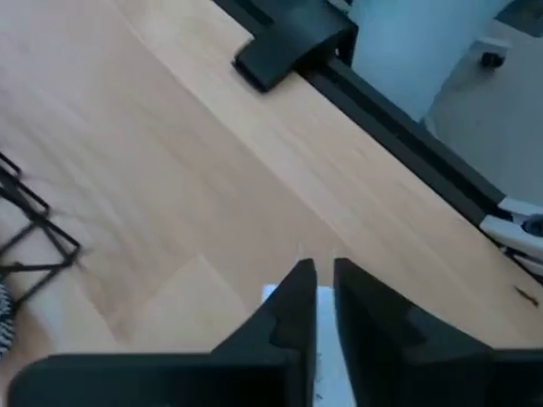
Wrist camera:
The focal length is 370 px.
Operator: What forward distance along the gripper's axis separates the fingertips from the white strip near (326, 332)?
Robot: About 9 millimetres.
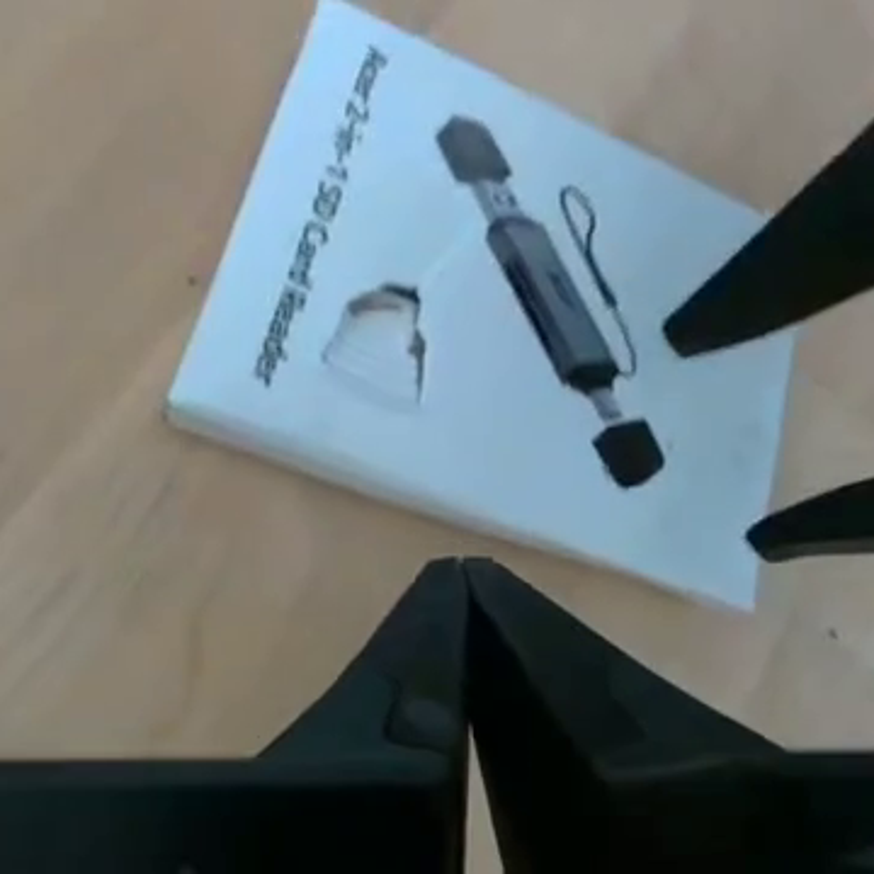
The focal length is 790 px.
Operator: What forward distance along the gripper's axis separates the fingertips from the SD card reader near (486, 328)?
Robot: About 44 millimetres.
